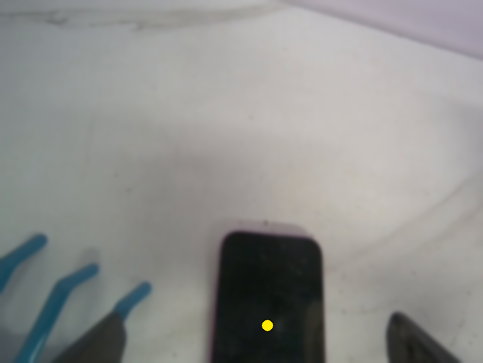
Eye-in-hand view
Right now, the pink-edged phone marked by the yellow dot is 3 inches from the gripper tips.
